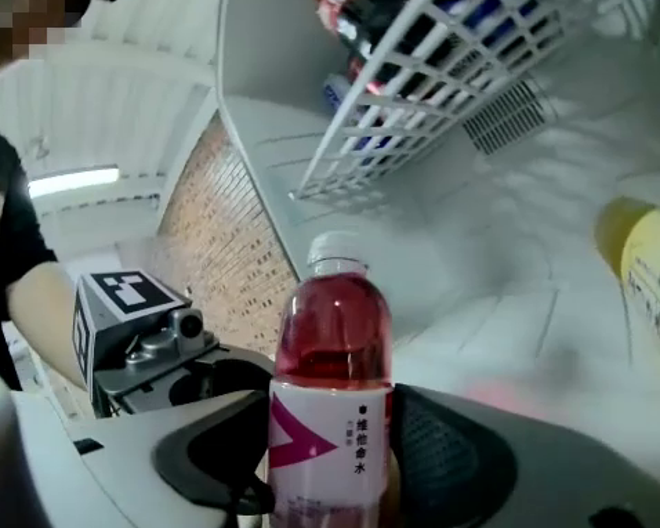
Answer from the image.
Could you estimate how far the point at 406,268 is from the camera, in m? Approximately 0.285 meters
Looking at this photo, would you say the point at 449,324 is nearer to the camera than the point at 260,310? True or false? True
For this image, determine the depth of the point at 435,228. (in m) Approximately 0.291 meters
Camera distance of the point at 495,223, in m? Approximately 0.212 meters
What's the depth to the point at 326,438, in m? Approximately 0.062 meters
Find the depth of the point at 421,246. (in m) Approximately 0.301 meters
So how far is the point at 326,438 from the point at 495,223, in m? Approximately 0.276 meters
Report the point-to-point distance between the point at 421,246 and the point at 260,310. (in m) Approximately 1.754 meters
